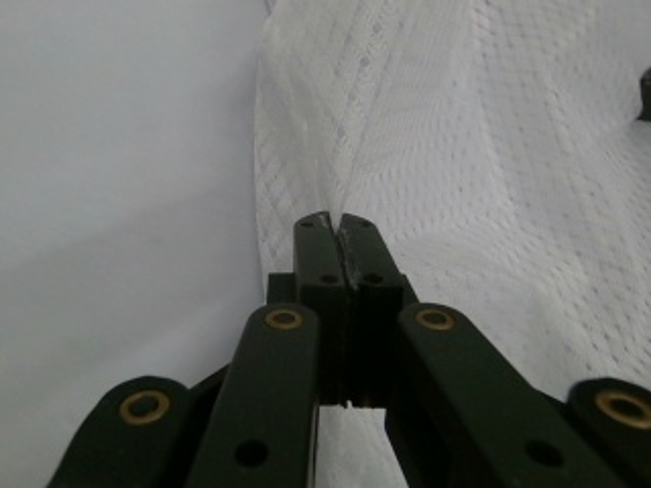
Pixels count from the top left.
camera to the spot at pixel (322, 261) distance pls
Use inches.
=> roughly 3.5 inches
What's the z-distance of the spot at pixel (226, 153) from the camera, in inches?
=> roughly 5.4 inches
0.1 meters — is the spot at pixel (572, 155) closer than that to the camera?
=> no
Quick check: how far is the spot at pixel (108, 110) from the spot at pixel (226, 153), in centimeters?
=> roughly 3.7 centimeters
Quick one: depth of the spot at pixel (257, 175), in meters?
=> roughly 0.134 meters
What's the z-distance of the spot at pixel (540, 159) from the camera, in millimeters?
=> roughly 219 millimeters
